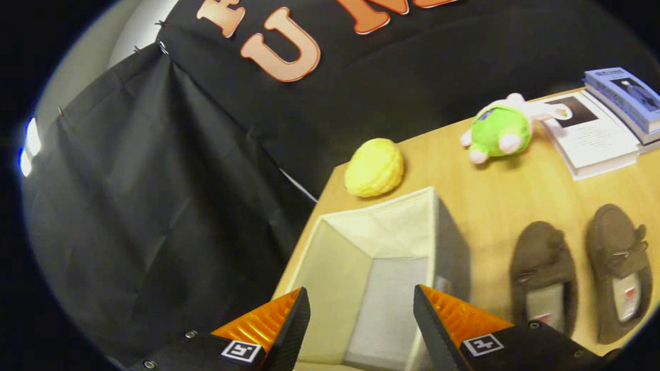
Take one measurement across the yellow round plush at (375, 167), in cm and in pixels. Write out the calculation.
Actual span ≈ 14.0 cm
Endpoints: (346, 171), (402, 164)
Apparent span = √((402 - 346)² + (171 - 164)²) = 56 px
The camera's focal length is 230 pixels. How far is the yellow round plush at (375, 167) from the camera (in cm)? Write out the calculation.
Distance from the camera = focal length × actual span / apparent span = 230 × 14.0 / 56 = 57.5 cm
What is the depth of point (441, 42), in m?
0.49
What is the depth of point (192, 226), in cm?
74.2
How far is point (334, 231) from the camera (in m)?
0.36
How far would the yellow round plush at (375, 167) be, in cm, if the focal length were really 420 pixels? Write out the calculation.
Distance from the camera = focal length × actual span / apparent span = 420 × 14.0 / 56 = 105.0 cm
